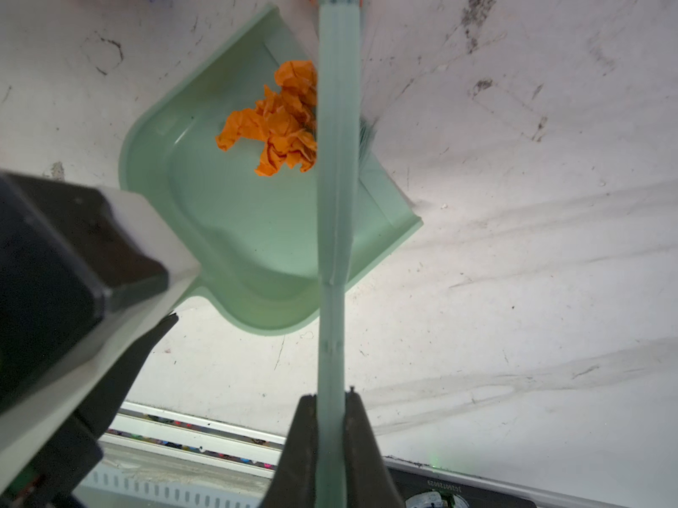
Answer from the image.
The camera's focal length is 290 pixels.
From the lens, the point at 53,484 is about 9 cm away.
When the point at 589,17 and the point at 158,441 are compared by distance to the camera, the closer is the point at 589,17.
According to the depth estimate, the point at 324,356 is 9 cm from the camera.
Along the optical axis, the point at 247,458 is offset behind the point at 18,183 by 24 cm.
